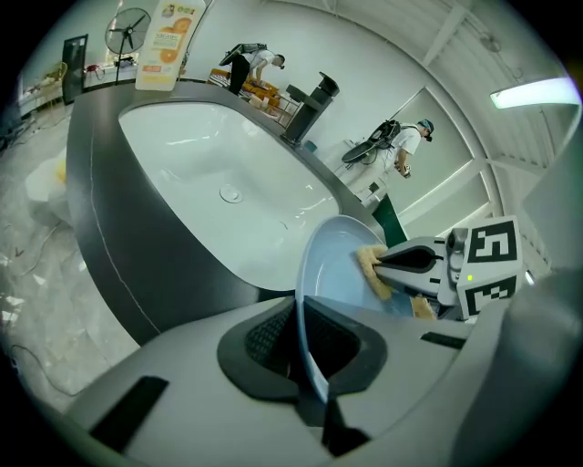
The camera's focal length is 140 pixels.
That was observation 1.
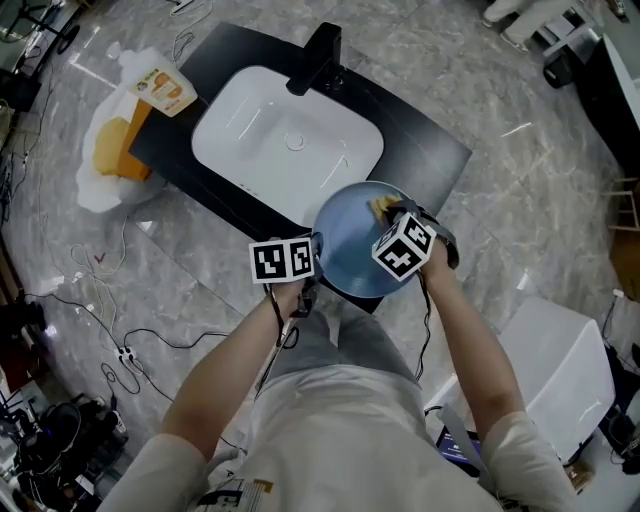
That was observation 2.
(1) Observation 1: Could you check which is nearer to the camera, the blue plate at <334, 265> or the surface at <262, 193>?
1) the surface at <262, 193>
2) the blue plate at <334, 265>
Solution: 2)
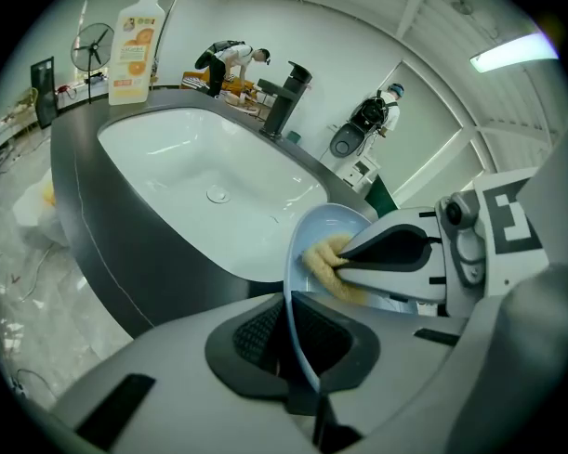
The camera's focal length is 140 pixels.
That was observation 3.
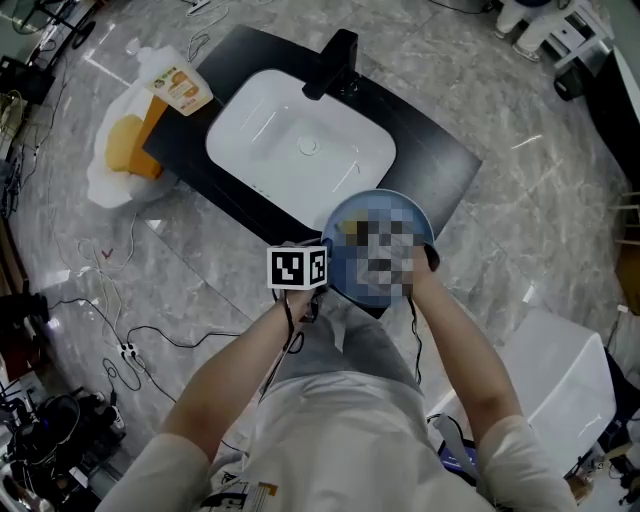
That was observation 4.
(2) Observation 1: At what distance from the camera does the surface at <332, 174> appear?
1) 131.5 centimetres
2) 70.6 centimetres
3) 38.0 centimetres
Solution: 3)
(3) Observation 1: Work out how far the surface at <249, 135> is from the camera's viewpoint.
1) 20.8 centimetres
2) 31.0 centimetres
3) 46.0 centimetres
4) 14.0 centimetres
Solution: 2)
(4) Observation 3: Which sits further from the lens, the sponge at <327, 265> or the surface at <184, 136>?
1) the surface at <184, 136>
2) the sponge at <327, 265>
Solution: 1)
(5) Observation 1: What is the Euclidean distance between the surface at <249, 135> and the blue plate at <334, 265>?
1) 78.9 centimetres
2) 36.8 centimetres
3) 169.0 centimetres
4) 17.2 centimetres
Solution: 2)
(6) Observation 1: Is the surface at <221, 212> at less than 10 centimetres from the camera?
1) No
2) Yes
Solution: 1)
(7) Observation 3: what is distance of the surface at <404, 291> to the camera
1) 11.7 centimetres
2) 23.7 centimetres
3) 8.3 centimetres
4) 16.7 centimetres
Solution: 3)
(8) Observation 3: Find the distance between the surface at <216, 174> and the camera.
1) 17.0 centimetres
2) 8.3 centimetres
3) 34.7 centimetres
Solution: 3)
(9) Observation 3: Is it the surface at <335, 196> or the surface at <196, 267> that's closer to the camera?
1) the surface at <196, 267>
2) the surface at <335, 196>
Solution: 1)
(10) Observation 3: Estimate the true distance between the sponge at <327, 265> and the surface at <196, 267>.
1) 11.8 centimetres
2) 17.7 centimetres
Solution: 1)
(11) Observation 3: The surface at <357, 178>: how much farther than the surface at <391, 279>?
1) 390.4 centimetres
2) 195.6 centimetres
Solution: 2)
